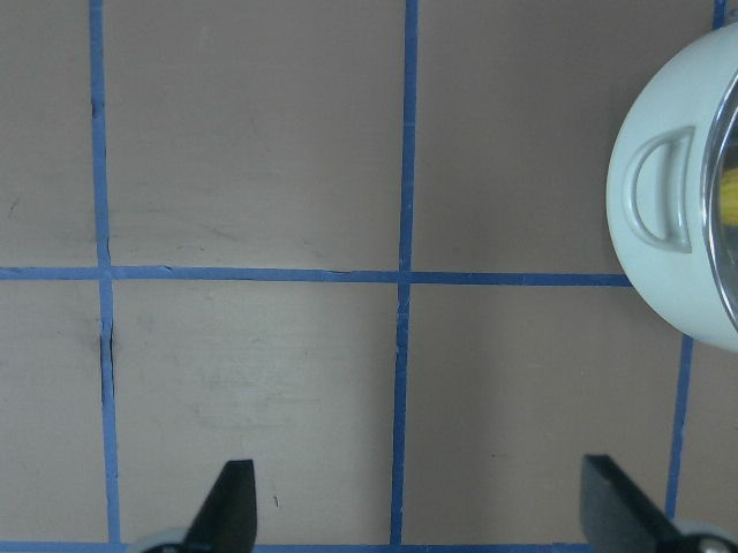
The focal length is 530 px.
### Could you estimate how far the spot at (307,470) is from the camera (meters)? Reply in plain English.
The spot at (307,470) sits 0.45 m from the camera.

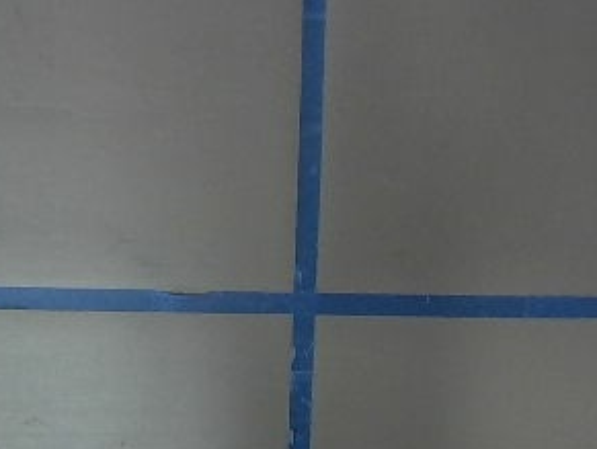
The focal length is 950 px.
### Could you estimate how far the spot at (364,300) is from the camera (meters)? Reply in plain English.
The spot at (364,300) sits 0.42 m from the camera.

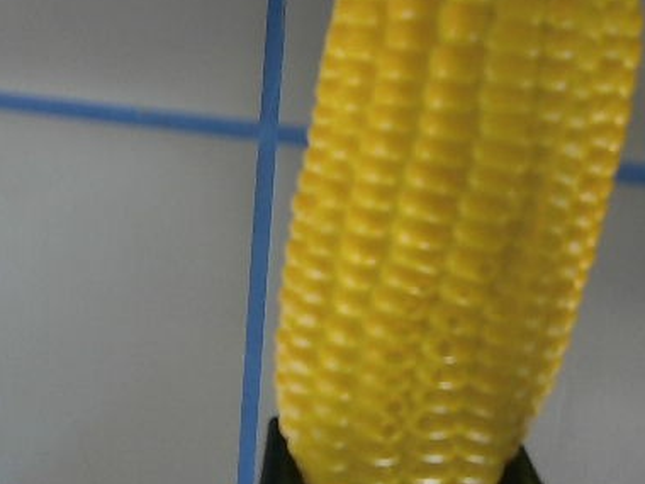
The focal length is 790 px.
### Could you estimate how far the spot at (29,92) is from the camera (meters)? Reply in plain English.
The spot at (29,92) sits 0.42 m from the camera.

